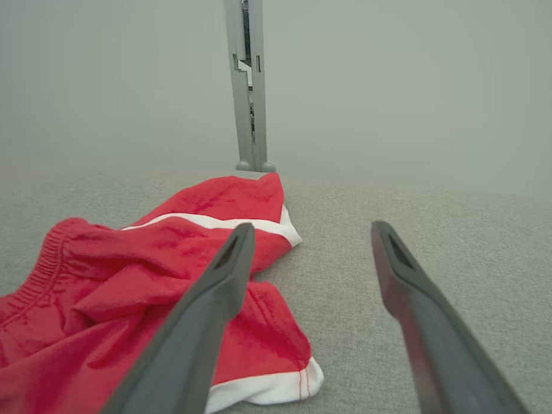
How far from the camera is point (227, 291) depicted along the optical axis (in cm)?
8.4

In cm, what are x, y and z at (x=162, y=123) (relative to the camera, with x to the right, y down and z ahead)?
(-29.4, -21.8, 79.8)

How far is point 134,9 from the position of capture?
67.0 cm

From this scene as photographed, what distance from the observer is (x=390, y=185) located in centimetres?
41.0

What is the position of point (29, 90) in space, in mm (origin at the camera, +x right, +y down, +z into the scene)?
(-663, -314, 828)

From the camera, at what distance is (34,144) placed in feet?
3.006

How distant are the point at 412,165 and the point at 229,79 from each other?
495mm

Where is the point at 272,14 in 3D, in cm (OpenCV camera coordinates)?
(-0.6, -40.6, 61.8)

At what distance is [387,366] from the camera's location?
0.616ft

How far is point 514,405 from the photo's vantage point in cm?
4.7

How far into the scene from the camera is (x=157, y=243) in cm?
21.6

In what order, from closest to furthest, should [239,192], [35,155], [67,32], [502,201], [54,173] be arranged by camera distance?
[239,192], [502,201], [54,173], [67,32], [35,155]

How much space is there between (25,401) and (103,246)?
0.302ft

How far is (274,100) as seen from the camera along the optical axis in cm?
70.8

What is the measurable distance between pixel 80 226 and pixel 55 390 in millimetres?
100

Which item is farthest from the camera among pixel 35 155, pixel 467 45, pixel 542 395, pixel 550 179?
pixel 35 155

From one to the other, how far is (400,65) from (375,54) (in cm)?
5.8

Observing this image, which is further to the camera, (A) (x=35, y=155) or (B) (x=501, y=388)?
(A) (x=35, y=155)

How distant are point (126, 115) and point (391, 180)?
2.348 feet

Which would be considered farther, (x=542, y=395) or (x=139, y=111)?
(x=139, y=111)

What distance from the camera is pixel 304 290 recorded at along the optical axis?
24.2 centimetres

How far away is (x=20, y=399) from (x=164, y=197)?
24.1 centimetres
